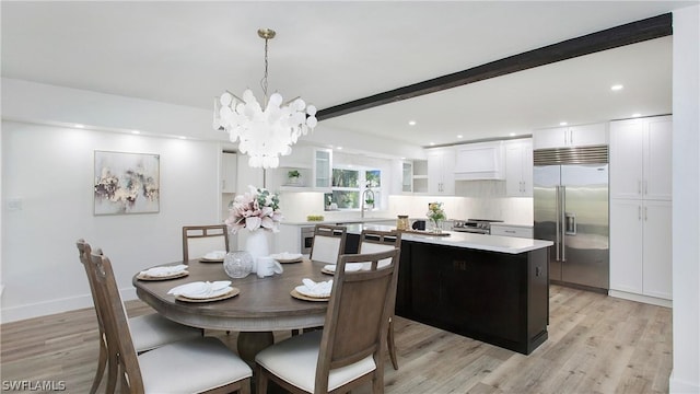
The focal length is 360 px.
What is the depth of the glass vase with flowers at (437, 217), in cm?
394.1
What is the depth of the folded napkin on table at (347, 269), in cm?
258.8
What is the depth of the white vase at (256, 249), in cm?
246.9
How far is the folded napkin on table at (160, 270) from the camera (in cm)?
245.9
